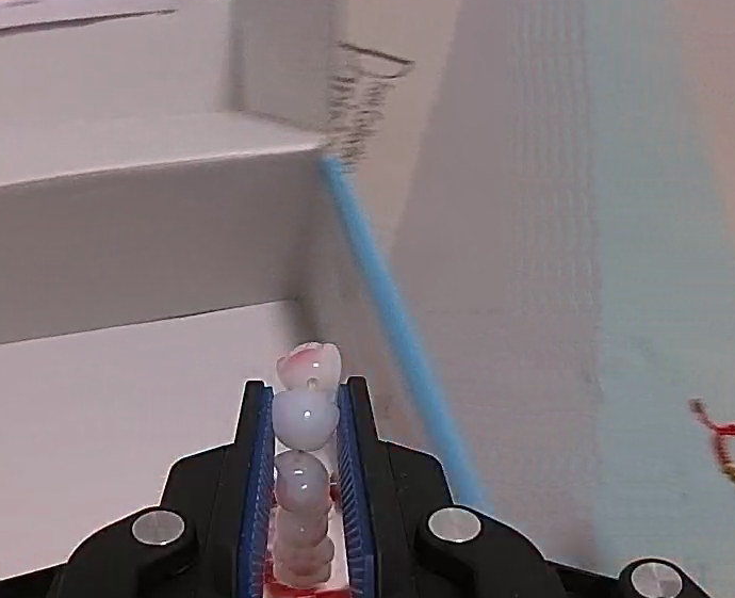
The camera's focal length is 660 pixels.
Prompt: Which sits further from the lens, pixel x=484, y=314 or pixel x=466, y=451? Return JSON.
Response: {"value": "pixel x=484, y=314"}

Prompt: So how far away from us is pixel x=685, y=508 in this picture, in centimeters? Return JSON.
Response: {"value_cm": 35.2}

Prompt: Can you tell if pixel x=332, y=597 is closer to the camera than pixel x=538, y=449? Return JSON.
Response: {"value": true}

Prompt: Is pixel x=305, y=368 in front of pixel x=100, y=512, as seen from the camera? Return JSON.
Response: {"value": true}

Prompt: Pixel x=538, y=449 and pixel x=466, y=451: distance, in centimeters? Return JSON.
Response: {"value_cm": 4.4}

